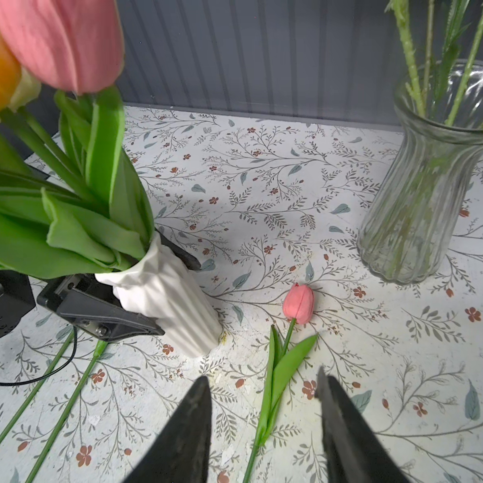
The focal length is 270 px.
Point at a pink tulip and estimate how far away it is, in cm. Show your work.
Location: (298, 303)
Opposite edges: (285, 298), (313, 308)
Size in the image = √((313 − 285)² + (308 − 298)²) = 30 px
True size ≈ 3.5 cm
Distance from the camera = focal length × true size ÷ size in the image = 270 × 3.5 ÷ 30 = 31.5 cm
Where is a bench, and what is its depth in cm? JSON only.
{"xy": [438, 356], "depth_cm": 29.7}
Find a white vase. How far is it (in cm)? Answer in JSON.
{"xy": [178, 310], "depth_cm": 25.7}
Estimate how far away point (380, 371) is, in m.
0.296
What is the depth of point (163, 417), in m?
0.301
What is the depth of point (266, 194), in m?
0.470
